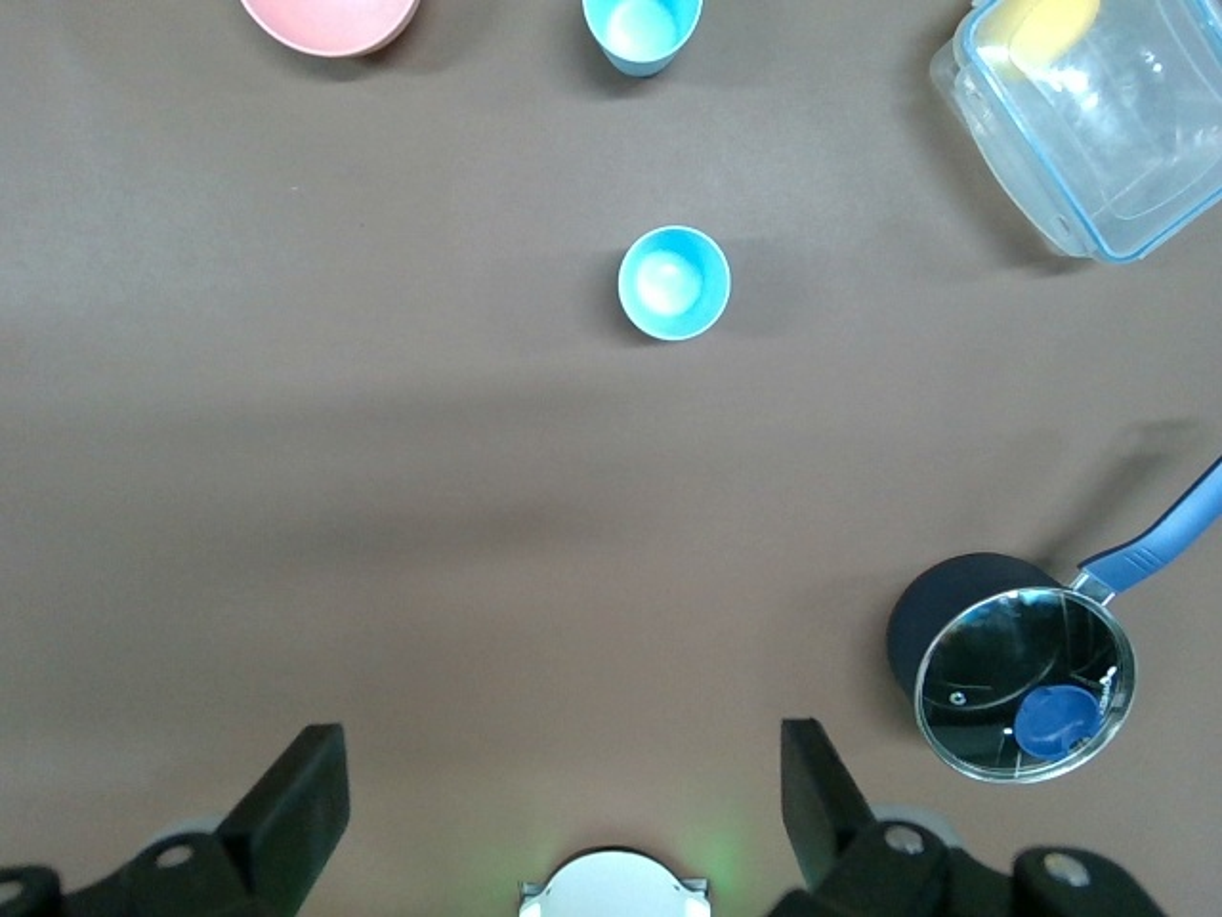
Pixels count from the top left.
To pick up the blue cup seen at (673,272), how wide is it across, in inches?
3.2 in.

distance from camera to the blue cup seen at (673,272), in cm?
56.2 cm.

